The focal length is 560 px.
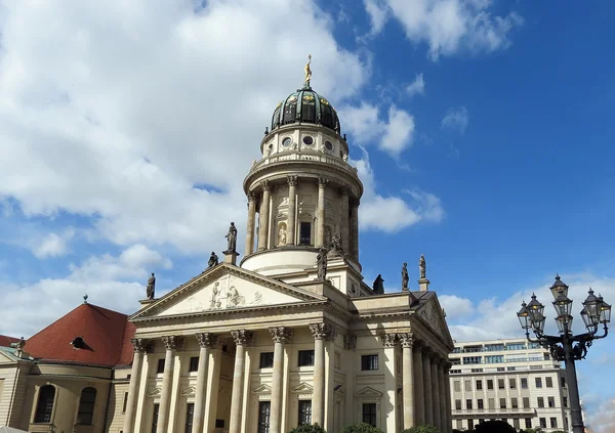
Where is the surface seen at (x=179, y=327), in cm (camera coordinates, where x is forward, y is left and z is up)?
(4550, 1036, -899)

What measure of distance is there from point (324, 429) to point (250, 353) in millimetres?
8917

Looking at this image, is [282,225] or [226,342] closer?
[226,342]

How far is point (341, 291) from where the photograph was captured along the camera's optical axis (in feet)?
155

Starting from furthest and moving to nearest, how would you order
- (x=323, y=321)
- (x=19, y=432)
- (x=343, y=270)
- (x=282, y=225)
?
1. (x=282, y=225)
2. (x=343, y=270)
3. (x=323, y=321)
4. (x=19, y=432)

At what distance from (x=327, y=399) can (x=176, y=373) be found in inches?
536

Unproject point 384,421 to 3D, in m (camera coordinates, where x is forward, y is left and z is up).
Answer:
(40.84, -5.64, -14.94)

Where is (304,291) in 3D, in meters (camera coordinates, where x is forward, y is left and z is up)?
(41.00, 0.19, -5.48)

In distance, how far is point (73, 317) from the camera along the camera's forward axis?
2238 inches

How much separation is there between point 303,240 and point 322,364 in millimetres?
18538

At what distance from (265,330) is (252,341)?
6.20 ft

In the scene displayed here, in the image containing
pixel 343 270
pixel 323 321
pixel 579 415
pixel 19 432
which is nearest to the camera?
pixel 579 415

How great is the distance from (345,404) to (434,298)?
15156 millimetres

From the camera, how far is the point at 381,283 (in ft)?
189

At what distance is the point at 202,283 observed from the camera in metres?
45.8

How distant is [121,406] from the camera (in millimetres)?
51969

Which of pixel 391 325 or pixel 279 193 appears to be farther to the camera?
pixel 279 193

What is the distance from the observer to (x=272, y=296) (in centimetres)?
4272

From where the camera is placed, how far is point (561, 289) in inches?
728

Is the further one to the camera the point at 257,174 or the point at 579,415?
the point at 257,174

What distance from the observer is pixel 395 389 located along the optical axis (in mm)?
41344

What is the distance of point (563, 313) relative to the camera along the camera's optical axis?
715 inches

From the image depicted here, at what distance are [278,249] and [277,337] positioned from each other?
13.2 m
